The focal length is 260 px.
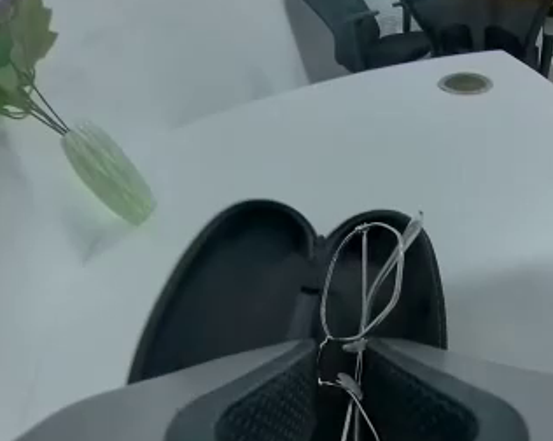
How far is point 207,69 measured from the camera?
0.639m

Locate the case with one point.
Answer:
(224, 289)

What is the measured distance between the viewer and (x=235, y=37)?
0.792 meters

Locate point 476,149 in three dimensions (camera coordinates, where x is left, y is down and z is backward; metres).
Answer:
(-0.165, -0.061, -0.175)

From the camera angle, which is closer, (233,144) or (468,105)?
(468,105)

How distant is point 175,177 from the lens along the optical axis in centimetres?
35.4

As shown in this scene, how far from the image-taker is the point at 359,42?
4.188 ft

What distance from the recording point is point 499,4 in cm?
44.1

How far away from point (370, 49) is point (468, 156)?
1580mm

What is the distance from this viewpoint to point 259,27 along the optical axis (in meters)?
1.011

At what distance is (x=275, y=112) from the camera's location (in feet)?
1.218

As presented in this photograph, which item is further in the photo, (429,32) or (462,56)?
(429,32)

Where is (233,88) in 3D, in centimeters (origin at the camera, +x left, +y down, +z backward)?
(14.2, -39.4, -76.2)

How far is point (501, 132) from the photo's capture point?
0.173 metres

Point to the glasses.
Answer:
[375,268]

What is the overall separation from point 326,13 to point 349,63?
0.354 metres

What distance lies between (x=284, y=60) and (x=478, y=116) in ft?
4.540

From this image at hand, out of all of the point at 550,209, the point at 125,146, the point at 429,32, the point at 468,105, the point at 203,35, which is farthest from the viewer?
the point at 429,32

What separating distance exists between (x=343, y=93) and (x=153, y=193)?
29.0cm
